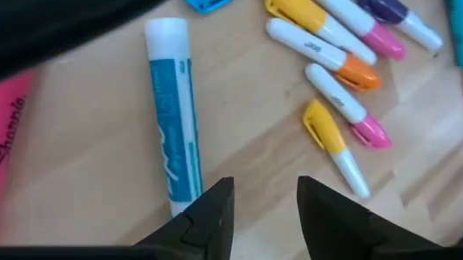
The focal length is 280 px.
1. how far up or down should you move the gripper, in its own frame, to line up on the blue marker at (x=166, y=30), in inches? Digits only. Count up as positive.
2.3
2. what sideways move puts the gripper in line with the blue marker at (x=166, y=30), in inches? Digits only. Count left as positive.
1.6
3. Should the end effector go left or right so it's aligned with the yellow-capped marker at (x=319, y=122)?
right
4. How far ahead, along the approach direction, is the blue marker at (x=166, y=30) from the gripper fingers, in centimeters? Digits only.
2.5
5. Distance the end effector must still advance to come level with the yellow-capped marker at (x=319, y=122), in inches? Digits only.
2.6
